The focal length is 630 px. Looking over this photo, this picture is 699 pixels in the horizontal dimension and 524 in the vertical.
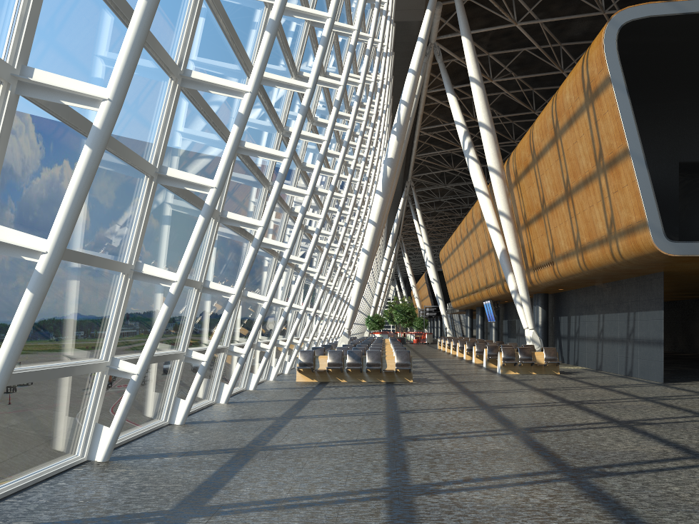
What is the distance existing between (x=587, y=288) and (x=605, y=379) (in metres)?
6.10

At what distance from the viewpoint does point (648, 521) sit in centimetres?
470

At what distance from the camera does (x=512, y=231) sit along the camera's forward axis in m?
24.3

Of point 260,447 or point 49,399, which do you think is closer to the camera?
point 49,399

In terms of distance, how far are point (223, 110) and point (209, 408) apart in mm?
5423

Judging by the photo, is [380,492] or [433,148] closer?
[380,492]

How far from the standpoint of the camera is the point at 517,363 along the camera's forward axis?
2032 centimetres

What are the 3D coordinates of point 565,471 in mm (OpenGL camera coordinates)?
(2260, -2188, -6389)

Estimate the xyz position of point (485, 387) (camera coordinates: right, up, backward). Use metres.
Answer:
(3.45, -3.16, -15.66)

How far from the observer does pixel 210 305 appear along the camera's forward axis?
1079cm

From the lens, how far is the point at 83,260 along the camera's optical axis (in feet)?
19.6

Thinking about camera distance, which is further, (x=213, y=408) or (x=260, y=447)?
(x=213, y=408)

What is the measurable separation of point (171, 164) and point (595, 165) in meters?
11.6

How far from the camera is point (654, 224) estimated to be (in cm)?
1367

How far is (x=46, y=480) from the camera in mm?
6041

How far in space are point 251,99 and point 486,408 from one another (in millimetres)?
7190

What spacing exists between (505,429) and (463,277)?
34.0 m

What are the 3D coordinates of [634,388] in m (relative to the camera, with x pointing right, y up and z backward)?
(7.04, -3.12, -15.28)

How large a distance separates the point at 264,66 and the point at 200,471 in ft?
14.7

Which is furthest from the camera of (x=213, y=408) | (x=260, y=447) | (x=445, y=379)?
(x=445, y=379)

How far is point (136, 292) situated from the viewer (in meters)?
7.55

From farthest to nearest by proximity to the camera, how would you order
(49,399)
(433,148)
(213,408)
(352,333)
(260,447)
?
(433,148) > (352,333) > (213,408) > (260,447) > (49,399)

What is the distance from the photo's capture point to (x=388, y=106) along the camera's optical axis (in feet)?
96.3
